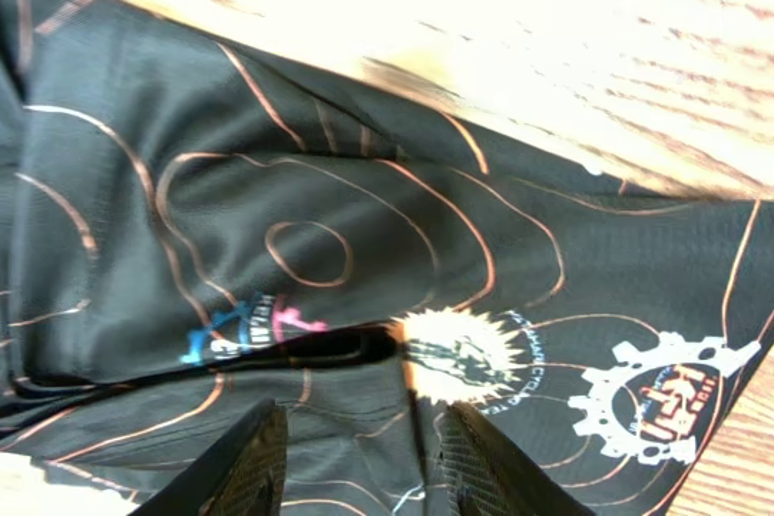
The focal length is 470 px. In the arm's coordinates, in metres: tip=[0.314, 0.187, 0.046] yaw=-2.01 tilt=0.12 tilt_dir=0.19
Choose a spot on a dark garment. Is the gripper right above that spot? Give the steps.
Dark garment: pixel (189, 205)
Where the gripper would land: (372, 337)
Error right in the picture ~ -0.047 m
Error up in the picture ~ 0.037 m
Picture right, in the arm's axes = (cos(yaw), sin(yaw)) = (cos(-2.01), sin(-2.01)) = (-0.425, -0.905)
Picture up, in the arm's axes = (-sin(yaw), cos(yaw)) = (0.905, -0.425)
Move = error right * picture right + error up * picture up = -0.047 * (-0.425, -0.905) + 0.037 * (0.905, -0.425) = (0.053, 0.027) m
Goal = tip + move = (0.314, 0.187) + (0.053, 0.027) = (0.367, 0.214) m
Distance to move = sqrt(0.053**2 + 0.027**2) = 0.059 m
Lined up (within 0.02 m)? 0.059 >= 0.02, so no
